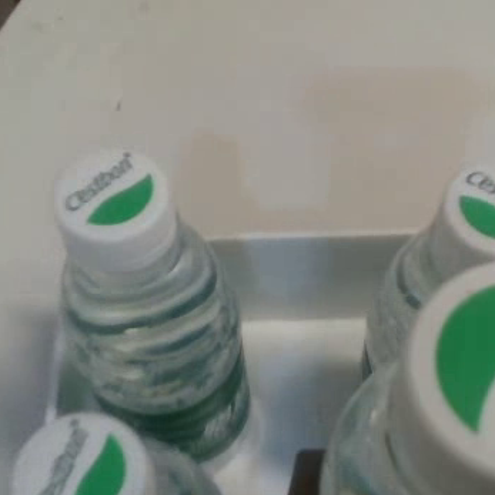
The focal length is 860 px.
1. For a two-finger grasp, how wide is the white cap at (113, 200)? I need it in cm.
3.0
2. How far does the white cap at (113, 200) lie from the point of view of this shot? I need it in cm.
23.1
